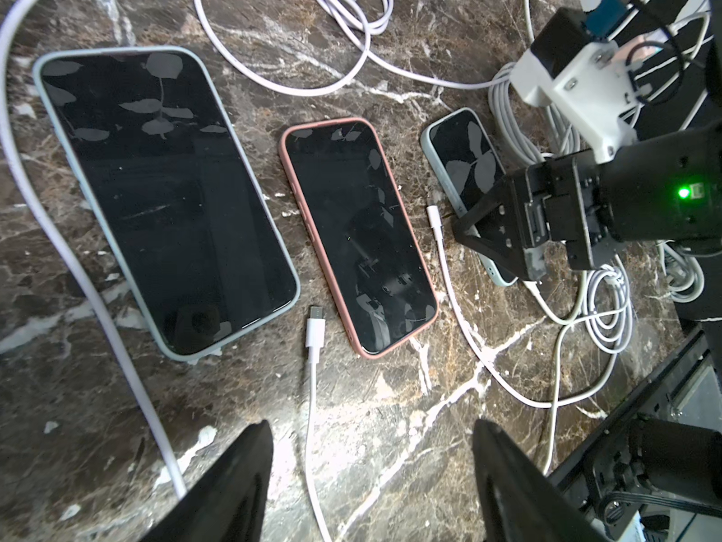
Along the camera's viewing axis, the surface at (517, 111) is 13.2 inches out.
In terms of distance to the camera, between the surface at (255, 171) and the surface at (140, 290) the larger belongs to the surface at (255, 171).
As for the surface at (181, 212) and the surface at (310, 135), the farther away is the surface at (310, 135).
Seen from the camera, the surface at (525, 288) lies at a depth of 11.5 inches.
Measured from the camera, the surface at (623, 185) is 6.5 inches away.
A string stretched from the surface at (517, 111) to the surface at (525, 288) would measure 7.6 inches.
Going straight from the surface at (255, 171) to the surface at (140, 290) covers 3.5 inches.
